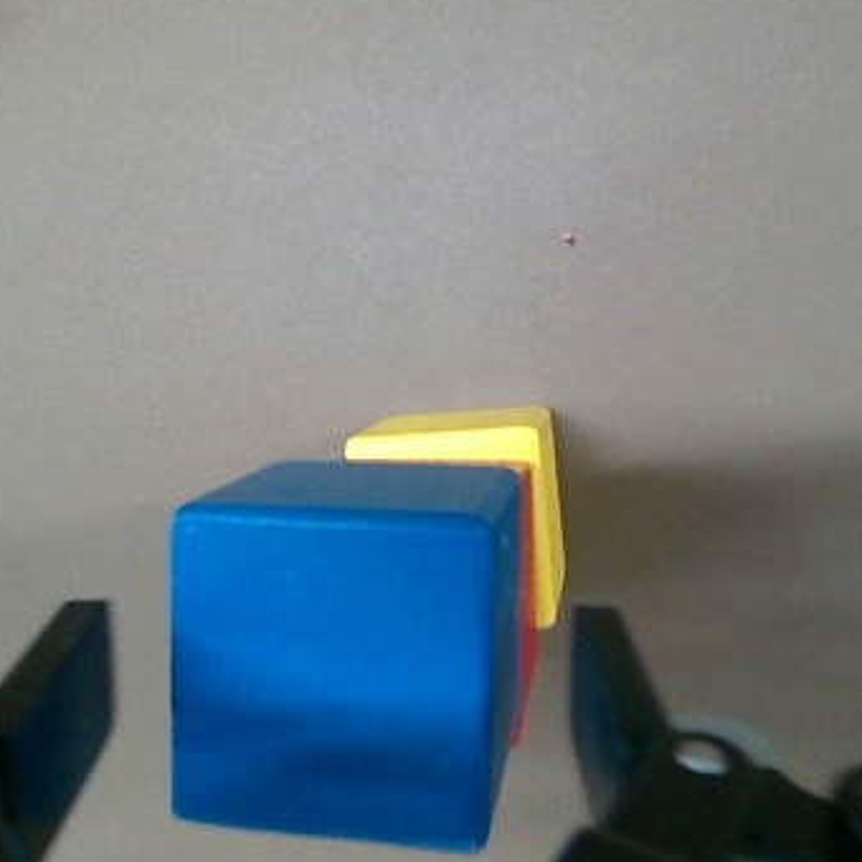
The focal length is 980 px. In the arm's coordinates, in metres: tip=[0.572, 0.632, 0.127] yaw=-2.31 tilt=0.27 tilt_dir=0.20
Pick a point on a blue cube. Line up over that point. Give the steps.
Blue cube: pixel (340, 652)
Spot straight below the gripper: (350, 647)
Offset right in the image ≈ 0.006 m
Offset up in the image ≈ 0.007 m
Image right, in the arm's axes = (cos(yaw), sin(yaw)) = (cos(-2.31), sin(-2.31)) = (-0.674, -0.739)
Image up, in the arm's axes = (-sin(yaw), cos(yaw)) = (0.739, -0.674)
Move = offset right × image right + offset up × image up = 0.006 × (-0.674, -0.739) + 0.007 × (0.739, -0.674) = (0.001, -0.009) m
New position = tip + move = (0.572, 0.632) + (0.001, -0.009) = (0.573, 0.623) m
Length of the move = √(0.001² + (-0.009)²) = 0.009 m
Lined up before moving (within 0.02 m)? 0.009 < 0.02, so yes
